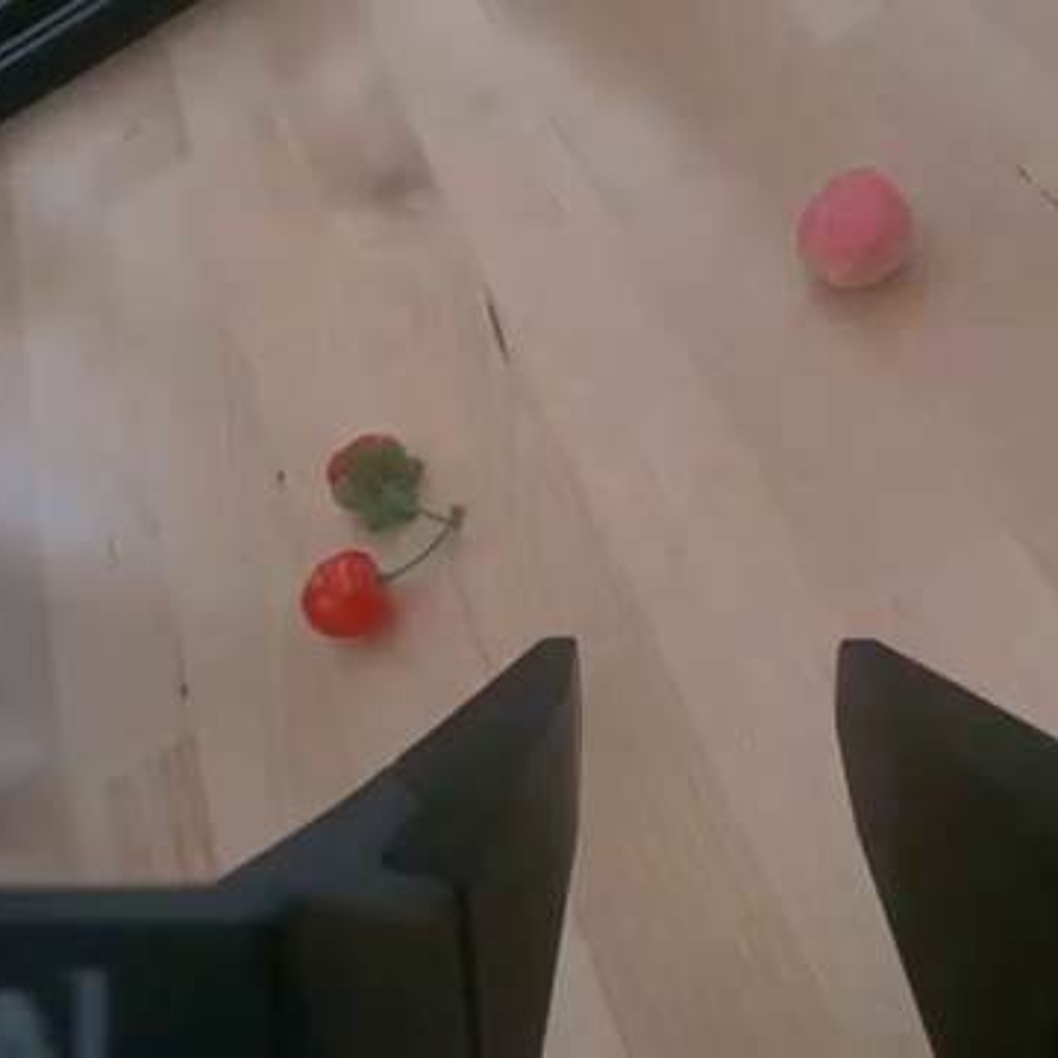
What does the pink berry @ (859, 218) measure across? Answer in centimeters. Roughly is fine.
A grasp on the pink berry @ (859, 218) requires a jaw opening of about 3 centimeters.
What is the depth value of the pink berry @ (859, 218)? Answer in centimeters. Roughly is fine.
The distance from the camera to the pink berry @ (859, 218) is 26 centimeters.
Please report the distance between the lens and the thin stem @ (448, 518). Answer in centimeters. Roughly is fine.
In camera coordinates, the thin stem @ (448, 518) has a depth of 30 centimeters.
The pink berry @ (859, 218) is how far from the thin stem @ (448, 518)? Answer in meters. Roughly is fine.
The thin stem @ (448, 518) and the pink berry @ (859, 218) are 0.15 meters apart.
